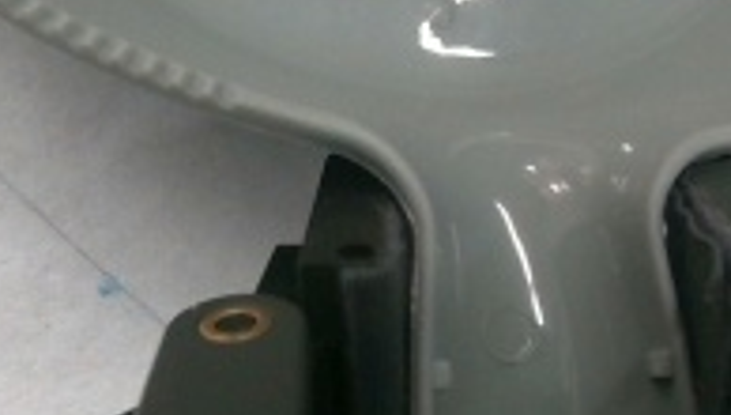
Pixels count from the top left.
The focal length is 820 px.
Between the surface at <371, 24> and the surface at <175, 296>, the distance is 4.7 centimeters.
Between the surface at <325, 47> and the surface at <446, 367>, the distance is 4.9 centimeters.
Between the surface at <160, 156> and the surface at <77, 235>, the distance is 1.6 centimeters.
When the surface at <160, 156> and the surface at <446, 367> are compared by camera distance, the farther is the surface at <160, 156>.
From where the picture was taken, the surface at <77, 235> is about 11.8 centimeters away.
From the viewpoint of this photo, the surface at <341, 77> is 11.3 centimeters away.
